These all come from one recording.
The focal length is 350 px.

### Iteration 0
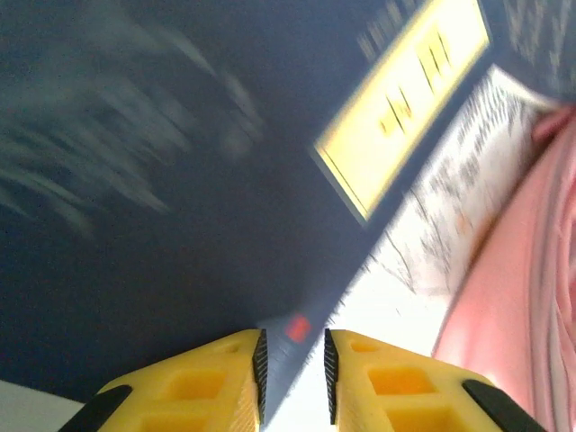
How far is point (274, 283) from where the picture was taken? 0.104 m.

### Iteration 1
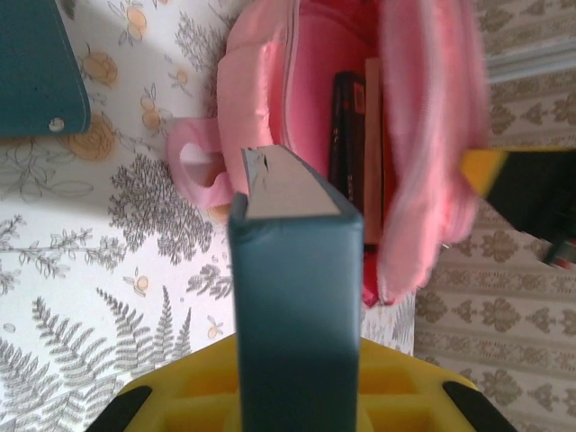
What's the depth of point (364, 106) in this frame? 0.296 m.
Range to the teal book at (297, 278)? 0.045 m.
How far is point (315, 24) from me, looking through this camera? 0.283 m.
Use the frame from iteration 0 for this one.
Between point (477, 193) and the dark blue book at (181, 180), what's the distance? 0.179 m.
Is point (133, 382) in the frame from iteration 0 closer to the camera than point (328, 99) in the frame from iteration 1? Yes.
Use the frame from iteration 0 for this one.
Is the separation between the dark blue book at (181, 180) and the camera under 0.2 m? Yes.
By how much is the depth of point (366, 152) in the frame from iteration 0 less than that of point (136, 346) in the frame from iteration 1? 0.086 m.
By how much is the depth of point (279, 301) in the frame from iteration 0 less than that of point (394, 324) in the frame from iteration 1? 0.526 m.
